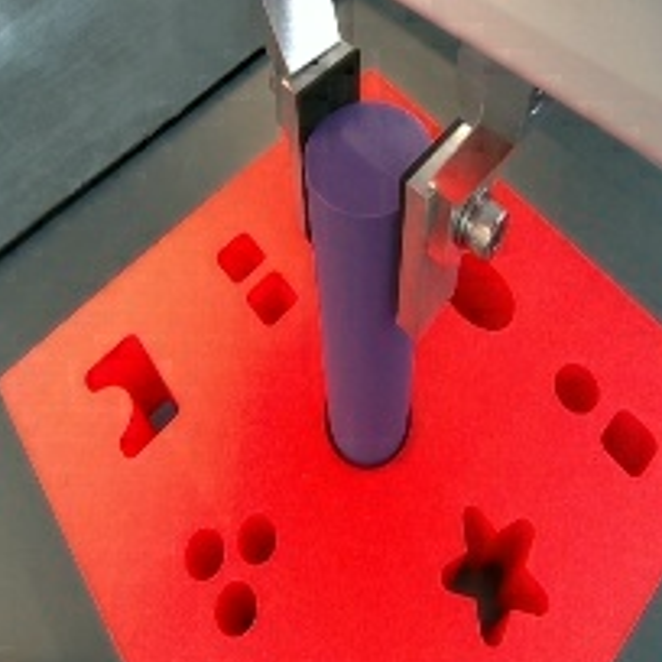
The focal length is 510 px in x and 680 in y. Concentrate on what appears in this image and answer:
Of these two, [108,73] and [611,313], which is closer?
[611,313]

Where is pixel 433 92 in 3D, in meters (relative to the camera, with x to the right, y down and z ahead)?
(0.069, -0.120, 0.342)

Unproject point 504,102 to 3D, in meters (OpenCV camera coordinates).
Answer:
(0.036, -0.036, 0.106)

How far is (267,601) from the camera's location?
17.7 centimetres

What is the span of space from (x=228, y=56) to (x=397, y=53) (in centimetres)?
11.7

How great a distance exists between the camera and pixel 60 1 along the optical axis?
1.022 feet

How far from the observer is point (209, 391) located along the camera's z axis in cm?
21.2

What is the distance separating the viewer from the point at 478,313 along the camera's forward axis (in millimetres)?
249

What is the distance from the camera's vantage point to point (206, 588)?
0.180 meters

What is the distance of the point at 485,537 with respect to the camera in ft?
0.624

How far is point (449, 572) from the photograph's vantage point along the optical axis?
0.184 meters

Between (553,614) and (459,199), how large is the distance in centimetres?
12.4

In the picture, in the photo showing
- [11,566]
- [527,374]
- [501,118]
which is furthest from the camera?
[11,566]

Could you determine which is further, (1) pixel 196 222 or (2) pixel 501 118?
(1) pixel 196 222

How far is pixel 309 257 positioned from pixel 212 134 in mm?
140

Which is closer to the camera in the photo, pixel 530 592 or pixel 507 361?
pixel 530 592

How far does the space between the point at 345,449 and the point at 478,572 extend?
0.073 m

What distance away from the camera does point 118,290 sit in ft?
0.774

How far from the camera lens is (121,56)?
32.7 cm

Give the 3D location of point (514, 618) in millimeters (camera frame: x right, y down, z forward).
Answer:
(64, 75, 170)

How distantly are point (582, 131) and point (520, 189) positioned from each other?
0.061 m

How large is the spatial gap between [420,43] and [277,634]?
31.1 centimetres

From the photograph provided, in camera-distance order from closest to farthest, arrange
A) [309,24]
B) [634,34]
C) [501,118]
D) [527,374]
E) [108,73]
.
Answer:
[634,34]
[501,118]
[309,24]
[527,374]
[108,73]
